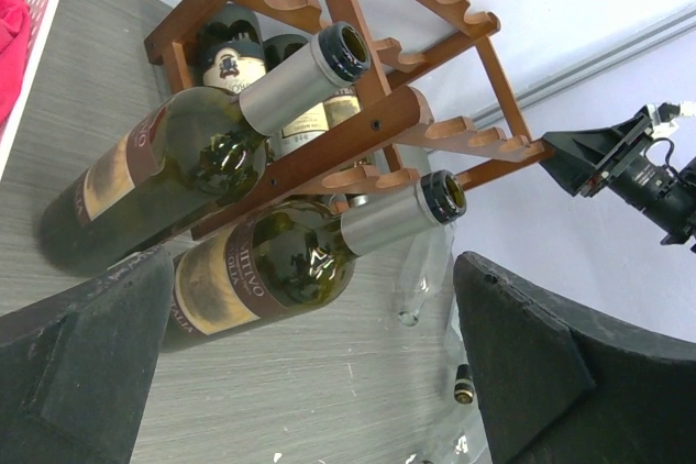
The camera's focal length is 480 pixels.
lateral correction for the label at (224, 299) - left
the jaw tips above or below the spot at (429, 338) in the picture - above
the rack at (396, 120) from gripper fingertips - 21 centimeters
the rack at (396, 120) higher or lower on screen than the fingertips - higher
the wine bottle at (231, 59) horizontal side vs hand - left
